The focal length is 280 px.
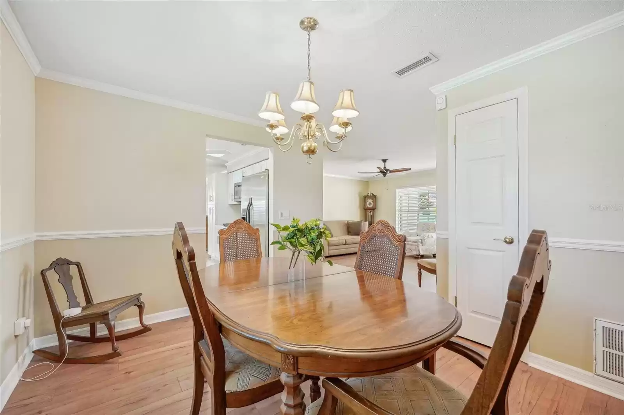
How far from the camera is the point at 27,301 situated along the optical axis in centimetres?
220

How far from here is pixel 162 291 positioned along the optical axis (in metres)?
3.00

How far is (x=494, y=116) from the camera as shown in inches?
91.4

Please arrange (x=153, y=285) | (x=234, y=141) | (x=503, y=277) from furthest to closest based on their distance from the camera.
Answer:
(x=234, y=141) > (x=153, y=285) > (x=503, y=277)

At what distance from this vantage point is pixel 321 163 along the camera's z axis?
176 inches

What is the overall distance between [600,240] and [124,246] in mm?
3917

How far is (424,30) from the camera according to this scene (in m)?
1.85

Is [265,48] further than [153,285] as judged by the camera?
No

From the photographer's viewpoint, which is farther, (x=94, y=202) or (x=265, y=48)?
(x=94, y=202)

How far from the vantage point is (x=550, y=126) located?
2037 mm

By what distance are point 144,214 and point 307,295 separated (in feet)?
7.63

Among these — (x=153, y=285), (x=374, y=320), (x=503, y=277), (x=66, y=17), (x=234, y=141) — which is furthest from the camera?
(x=234, y=141)

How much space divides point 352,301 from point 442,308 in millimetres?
395

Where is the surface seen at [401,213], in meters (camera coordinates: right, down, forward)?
(2.76, 0.20, 8.51)

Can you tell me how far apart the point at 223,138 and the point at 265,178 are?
973mm

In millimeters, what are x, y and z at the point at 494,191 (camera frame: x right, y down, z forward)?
(1525, -135, 2311)

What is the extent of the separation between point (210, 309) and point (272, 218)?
9.08 feet

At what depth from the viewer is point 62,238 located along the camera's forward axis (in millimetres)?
2484

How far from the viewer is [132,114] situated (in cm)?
284

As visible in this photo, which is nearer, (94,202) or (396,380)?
(396,380)

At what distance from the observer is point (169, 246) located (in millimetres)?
3057

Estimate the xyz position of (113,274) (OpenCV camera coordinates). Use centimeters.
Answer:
(-196, 66, 272)

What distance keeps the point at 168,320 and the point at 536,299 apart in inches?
127
